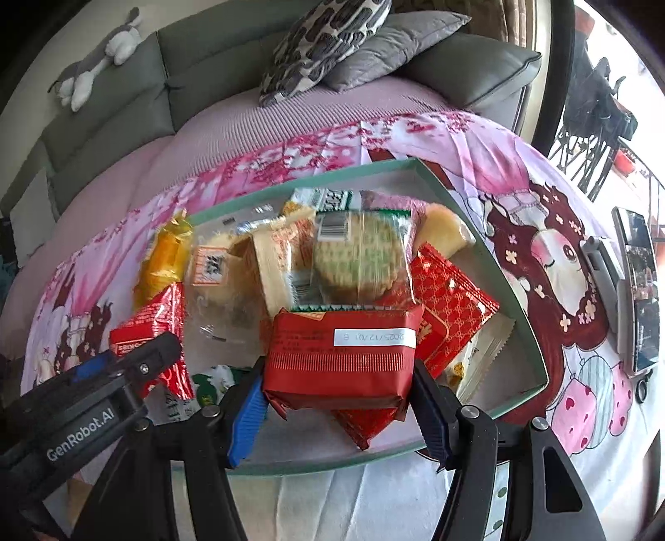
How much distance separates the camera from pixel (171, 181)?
357 millimeters
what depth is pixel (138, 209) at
325 millimeters
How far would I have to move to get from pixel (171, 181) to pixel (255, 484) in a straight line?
469 millimeters
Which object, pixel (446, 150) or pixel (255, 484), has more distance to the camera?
pixel (446, 150)
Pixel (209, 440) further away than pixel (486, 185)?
nope
